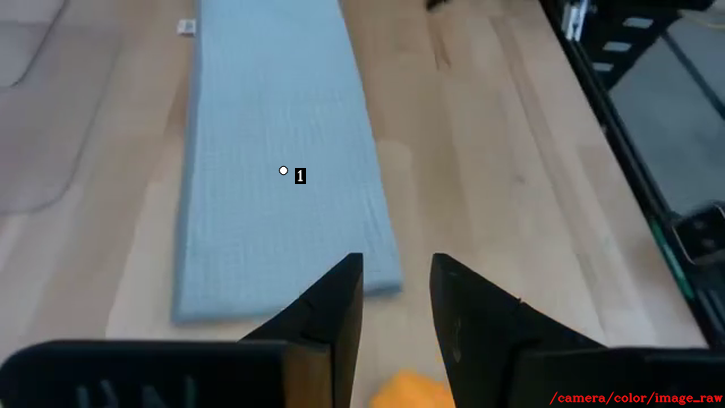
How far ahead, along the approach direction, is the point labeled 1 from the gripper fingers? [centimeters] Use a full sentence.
Along where the gripper points, the separation between its tips and the point labeled 1 is 22.6 centimetres.
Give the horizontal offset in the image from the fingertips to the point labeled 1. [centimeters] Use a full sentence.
The arm's lateral step to align the jaws with the point labeled 1 is 8.5 centimetres to the left.
